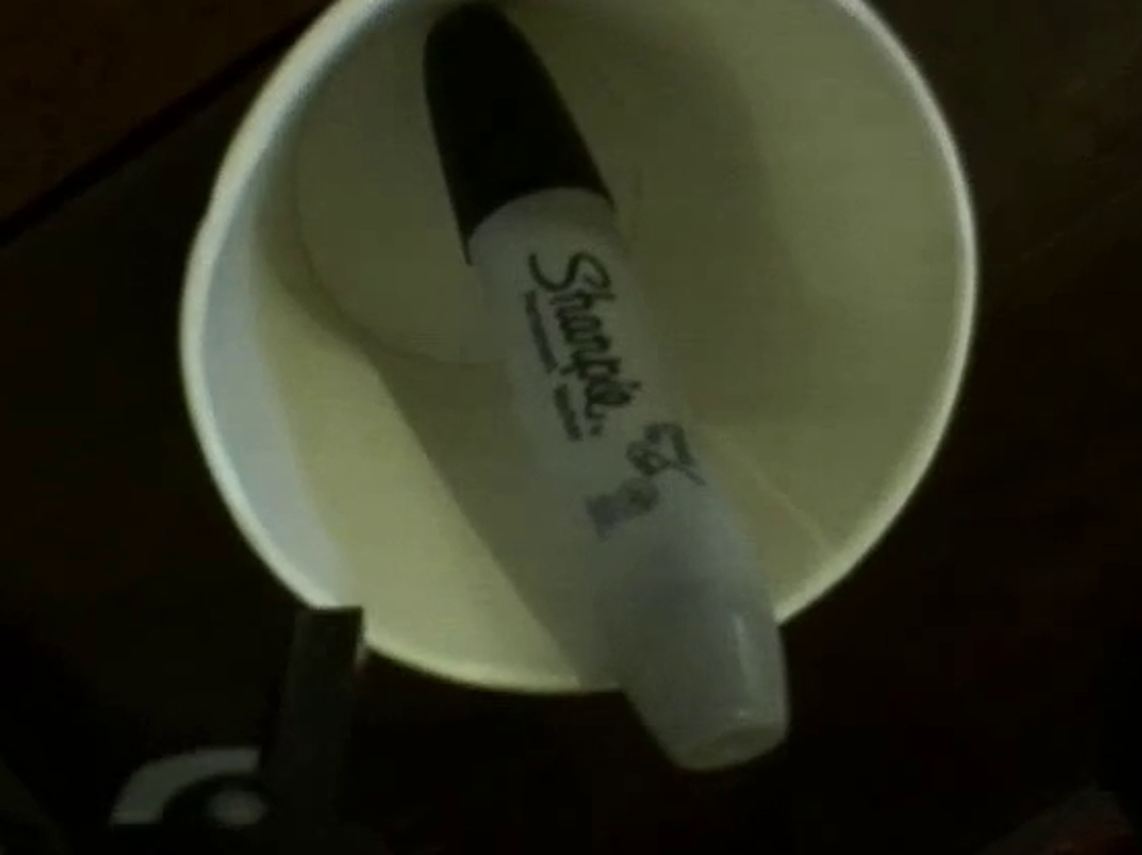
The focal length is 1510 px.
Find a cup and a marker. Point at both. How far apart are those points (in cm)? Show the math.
Cup: at (749, 99), depth ≈ 20.2 cm
Marker: at (619, 454), depth ≈ 18.5 cm
Gap in the image plane ≈ 5.2 cm
Depth gap = 20.2 - 18.5 = 1.7 cm
Straight-line distance = √(gap in the image plane² + depth gap²) = √(5.2² + 1.7²) = 5.5 cm
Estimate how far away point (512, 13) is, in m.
0.246
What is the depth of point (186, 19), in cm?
25.8
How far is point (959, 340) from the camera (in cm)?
17.7
